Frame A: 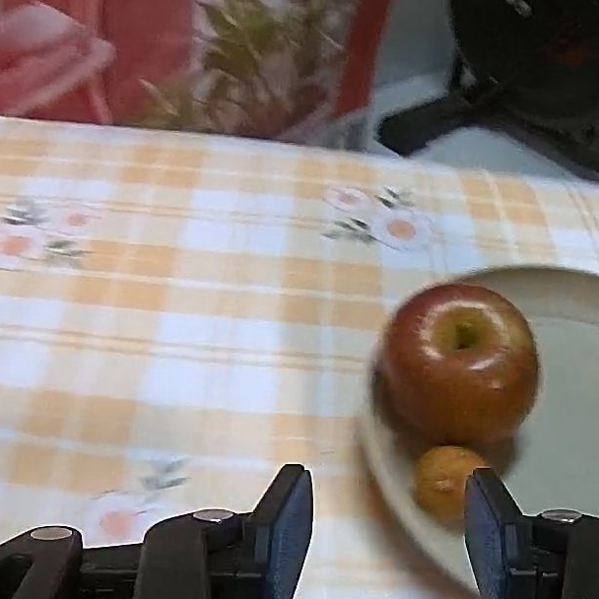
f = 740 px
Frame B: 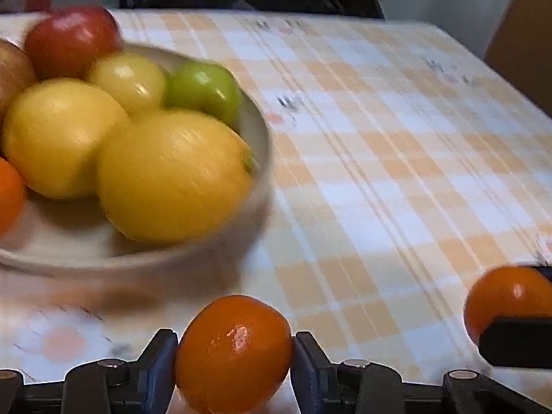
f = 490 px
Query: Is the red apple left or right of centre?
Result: Left
